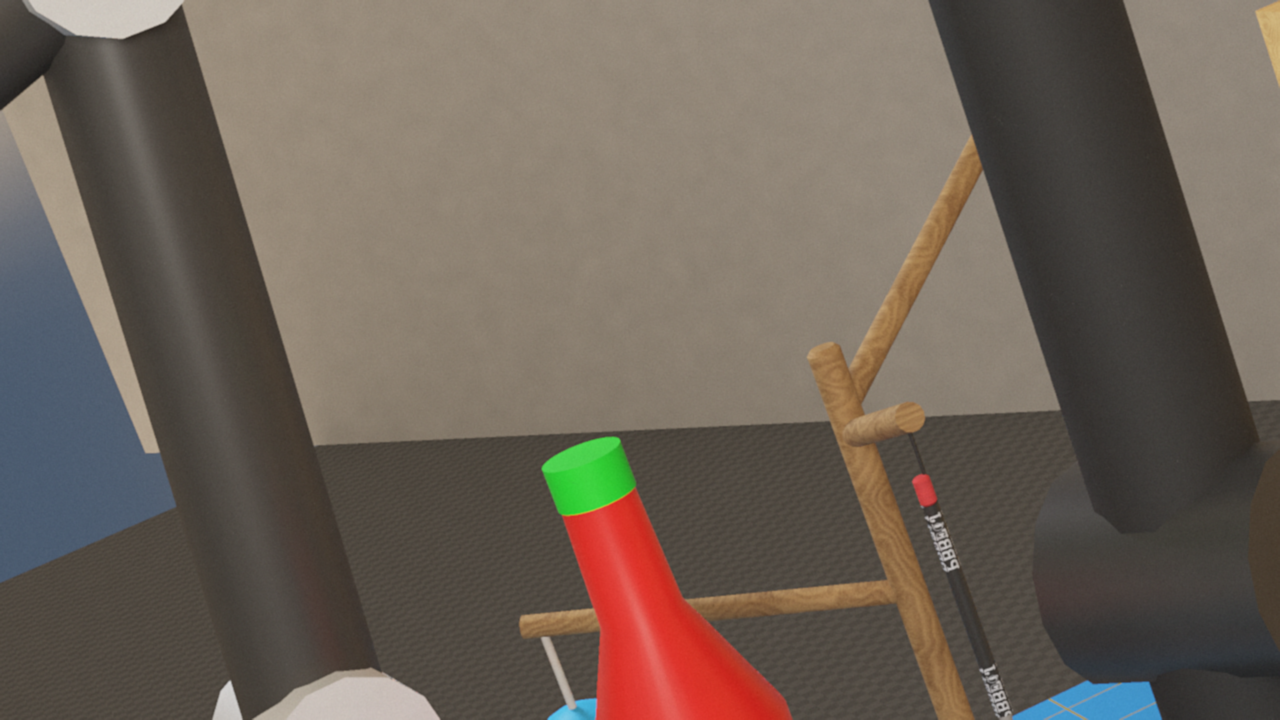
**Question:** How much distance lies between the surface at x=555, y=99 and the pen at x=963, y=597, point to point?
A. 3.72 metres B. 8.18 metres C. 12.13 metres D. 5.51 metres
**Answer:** A

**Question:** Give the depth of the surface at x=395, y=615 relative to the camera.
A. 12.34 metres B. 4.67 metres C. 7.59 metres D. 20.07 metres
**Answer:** B

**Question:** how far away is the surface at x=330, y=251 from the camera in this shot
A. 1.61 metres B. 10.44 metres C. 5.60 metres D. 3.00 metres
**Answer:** C

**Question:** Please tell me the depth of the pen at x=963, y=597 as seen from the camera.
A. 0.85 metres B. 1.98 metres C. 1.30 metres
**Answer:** C

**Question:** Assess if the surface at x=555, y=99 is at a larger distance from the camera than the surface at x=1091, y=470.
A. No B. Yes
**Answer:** B

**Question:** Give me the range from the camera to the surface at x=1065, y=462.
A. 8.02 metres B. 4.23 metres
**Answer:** B

